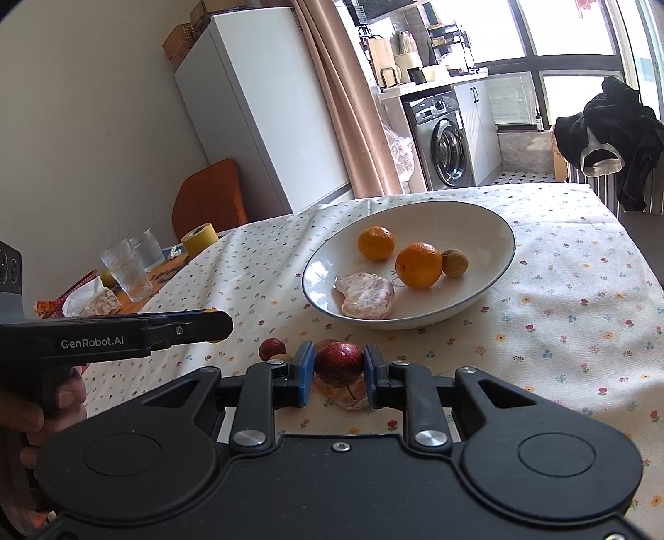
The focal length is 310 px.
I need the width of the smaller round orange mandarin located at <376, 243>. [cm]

The smaller round orange mandarin located at <376, 243>: about 3.9 cm.

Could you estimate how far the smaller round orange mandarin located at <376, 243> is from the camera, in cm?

Its depth is about 33.1 cm.

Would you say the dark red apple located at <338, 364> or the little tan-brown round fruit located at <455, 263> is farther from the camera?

The little tan-brown round fruit is the farther one.

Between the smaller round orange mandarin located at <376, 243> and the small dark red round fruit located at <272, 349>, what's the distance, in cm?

~15.6 cm

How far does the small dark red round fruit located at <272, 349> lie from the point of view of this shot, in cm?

It's 26.0 cm away.

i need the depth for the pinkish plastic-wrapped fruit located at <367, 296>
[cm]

Looks like 25.4 cm.

